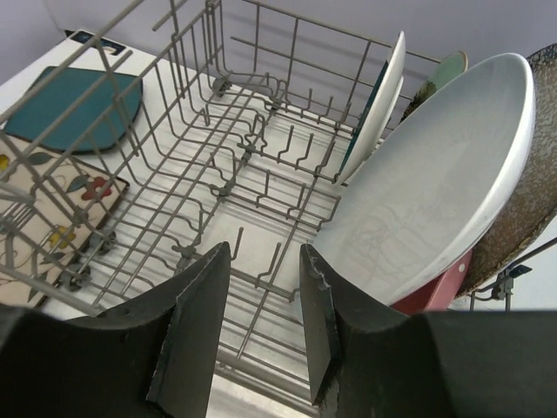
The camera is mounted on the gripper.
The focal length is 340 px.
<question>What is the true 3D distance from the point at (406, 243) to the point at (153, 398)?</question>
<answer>19.3 centimeters.</answer>
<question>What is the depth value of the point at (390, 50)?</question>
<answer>47.7 centimeters.</answer>
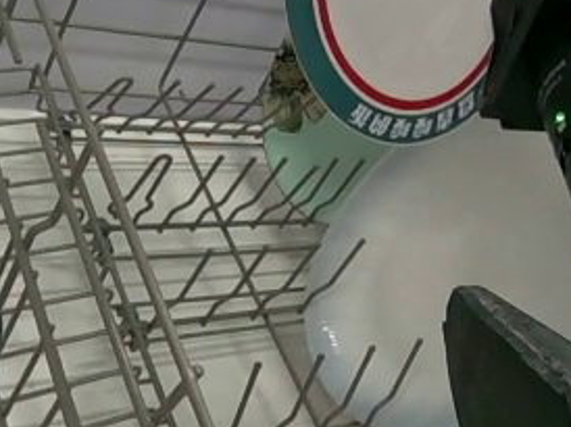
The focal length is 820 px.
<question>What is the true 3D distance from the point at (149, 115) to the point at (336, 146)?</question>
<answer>17.2 centimeters.</answer>
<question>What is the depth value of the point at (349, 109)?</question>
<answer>55.1 centimeters.</answer>
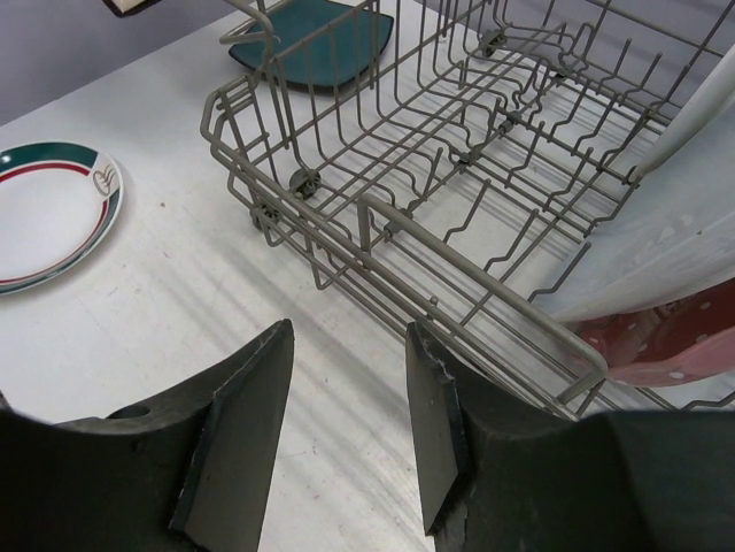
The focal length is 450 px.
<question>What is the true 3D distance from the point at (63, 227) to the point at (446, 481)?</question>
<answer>50.8 centimeters.</answer>
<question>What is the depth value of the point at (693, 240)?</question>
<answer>18.5 centimeters.</answer>
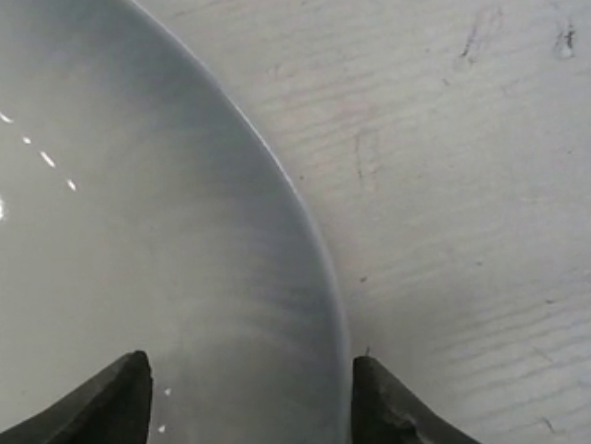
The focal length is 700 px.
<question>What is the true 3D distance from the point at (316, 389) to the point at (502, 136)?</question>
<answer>7.2 centimeters.</answer>
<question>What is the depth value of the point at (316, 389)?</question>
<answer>16.2 centimeters.</answer>
